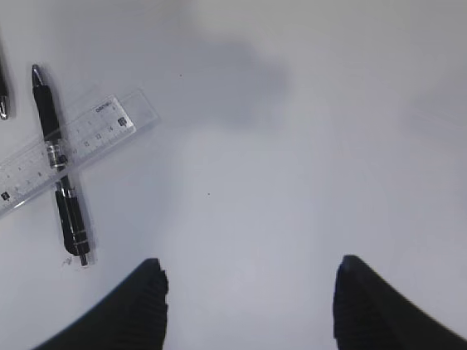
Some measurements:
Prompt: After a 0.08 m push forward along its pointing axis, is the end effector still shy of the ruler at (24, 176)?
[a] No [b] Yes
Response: b

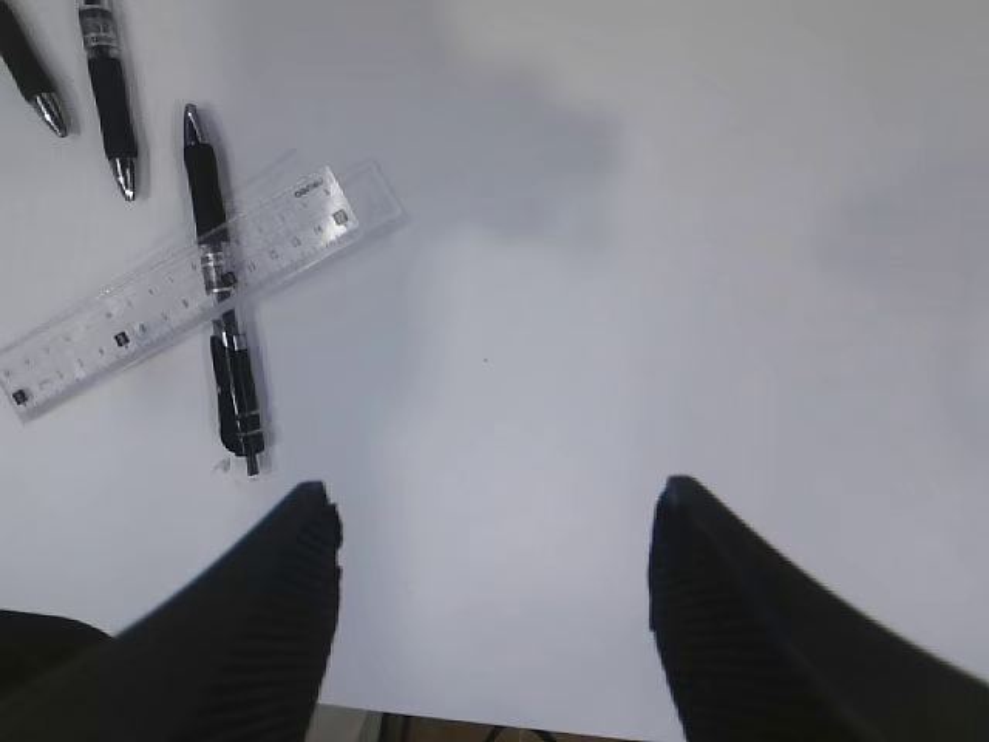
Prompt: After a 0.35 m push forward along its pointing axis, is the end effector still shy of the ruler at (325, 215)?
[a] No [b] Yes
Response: a

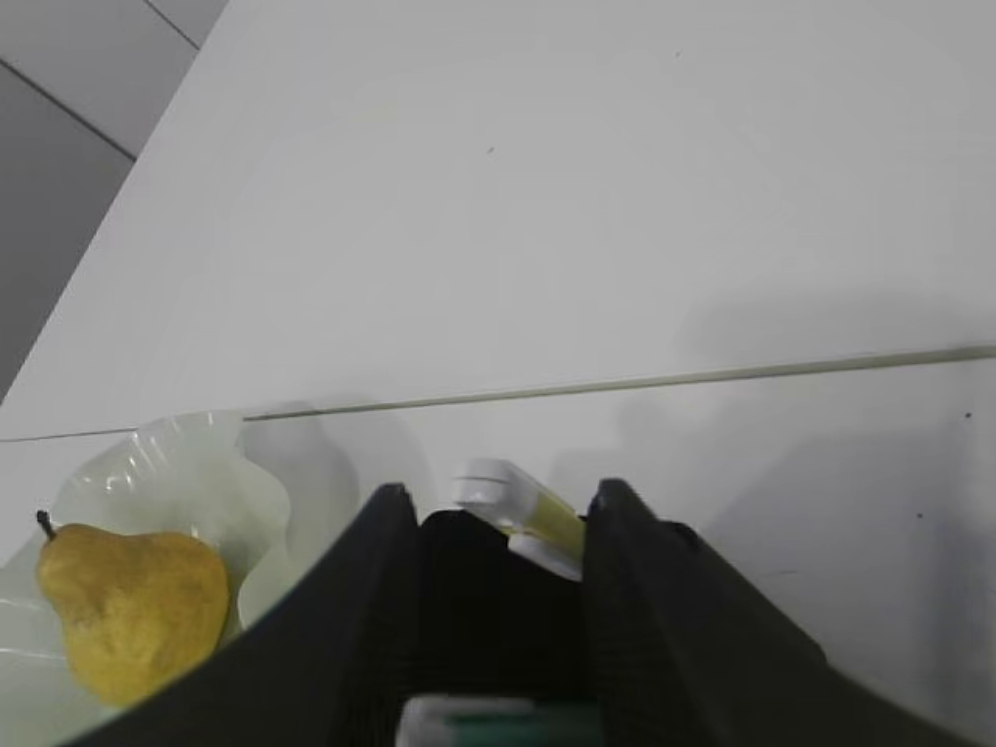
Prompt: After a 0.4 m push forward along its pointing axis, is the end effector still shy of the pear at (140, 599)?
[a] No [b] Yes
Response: a

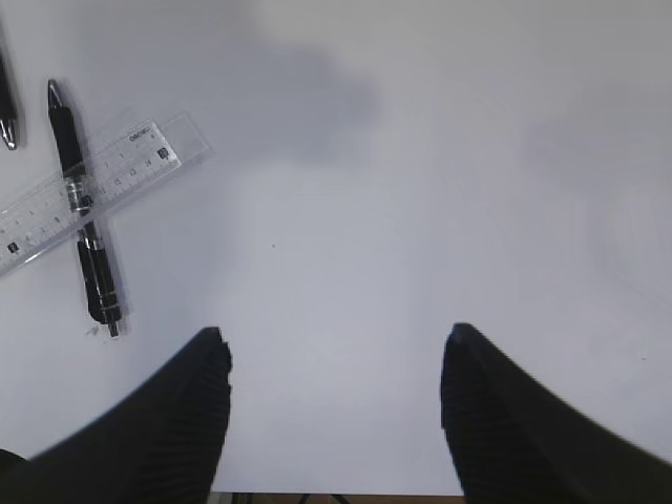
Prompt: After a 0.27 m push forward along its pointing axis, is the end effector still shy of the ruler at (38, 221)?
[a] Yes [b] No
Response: b

